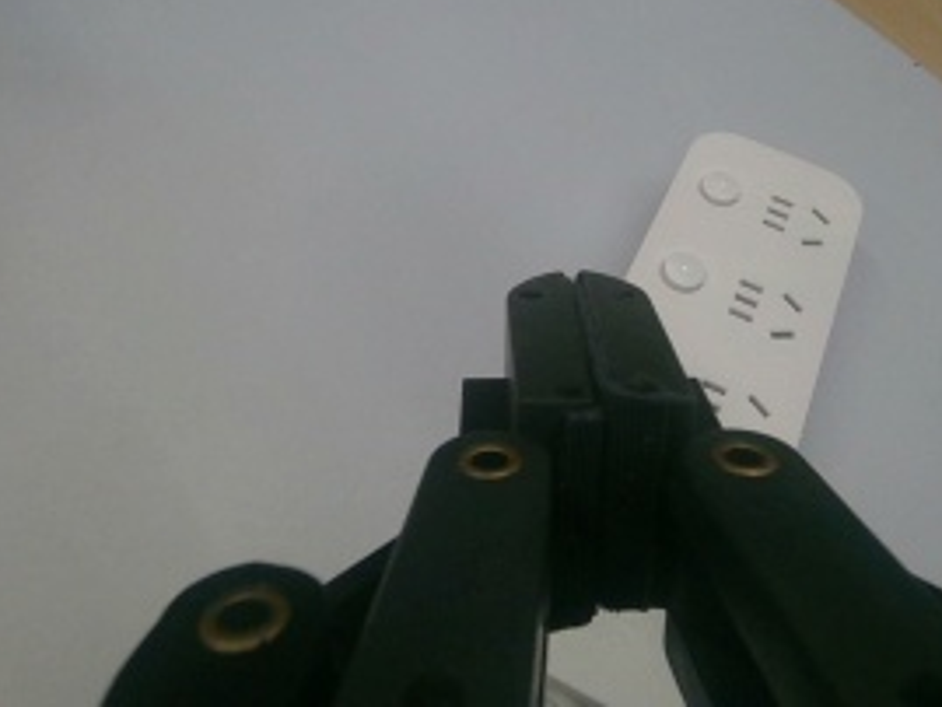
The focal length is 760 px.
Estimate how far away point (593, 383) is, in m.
0.080
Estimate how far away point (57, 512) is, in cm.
22.3
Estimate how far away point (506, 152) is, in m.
0.321
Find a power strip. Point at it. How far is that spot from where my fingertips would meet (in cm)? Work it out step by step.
Where the fingertips would meet: at (549, 331), depth ≈ 11.2 cm
Power strip: at (751, 243), depth ≈ 26.3 cm
Ahead = object depth − fingertip depth = 26.3 − 11.2 = 15.1 cm
Right of the fingertips ≈ 8.2 cm
Down from the fingertips ≈ -2.1 cm
Straight-line distance = √(ahead² + right² + down²) = √(15.1² + 8.2² + (-2.1)²) = 17.3 cm
